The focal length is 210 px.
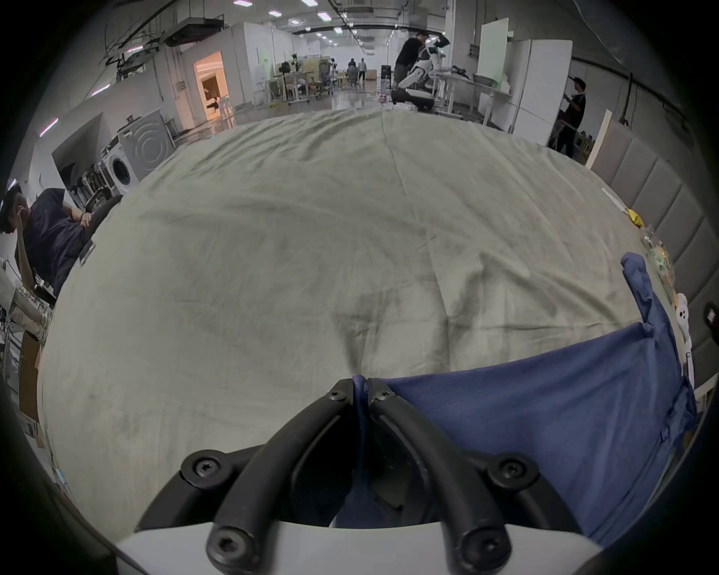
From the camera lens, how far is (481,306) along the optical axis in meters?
0.14

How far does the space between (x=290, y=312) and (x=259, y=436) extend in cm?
8.4

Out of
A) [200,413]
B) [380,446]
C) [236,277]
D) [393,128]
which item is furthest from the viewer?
[393,128]

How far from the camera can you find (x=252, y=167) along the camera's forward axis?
281mm

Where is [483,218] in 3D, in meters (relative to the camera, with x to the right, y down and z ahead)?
(0.135, -0.076, 0.200)

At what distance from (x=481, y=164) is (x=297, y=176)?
0.999 ft

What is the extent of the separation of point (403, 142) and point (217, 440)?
467mm

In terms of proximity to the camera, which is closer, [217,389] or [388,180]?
[217,389]

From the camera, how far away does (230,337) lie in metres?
0.13

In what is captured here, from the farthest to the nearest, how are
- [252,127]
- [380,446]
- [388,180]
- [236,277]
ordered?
[252,127] → [388,180] → [236,277] → [380,446]

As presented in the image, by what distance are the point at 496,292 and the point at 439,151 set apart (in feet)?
0.97

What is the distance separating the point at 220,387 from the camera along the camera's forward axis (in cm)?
11.0

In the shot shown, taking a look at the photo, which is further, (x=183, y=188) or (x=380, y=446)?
(x=183, y=188)

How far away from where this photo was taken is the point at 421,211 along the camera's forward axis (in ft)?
0.66

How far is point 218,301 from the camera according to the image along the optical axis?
14.5cm

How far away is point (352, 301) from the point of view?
0.476ft

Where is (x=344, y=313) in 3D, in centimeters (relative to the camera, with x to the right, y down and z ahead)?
(-1.0, 1.7, 14.0)

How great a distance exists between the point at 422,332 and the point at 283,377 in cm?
9.2

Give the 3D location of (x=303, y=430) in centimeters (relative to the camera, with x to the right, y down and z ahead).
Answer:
(-2.0, 5.0, 6.3)

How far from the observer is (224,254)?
0.567 feet

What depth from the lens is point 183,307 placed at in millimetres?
142

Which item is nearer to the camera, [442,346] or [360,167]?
[442,346]
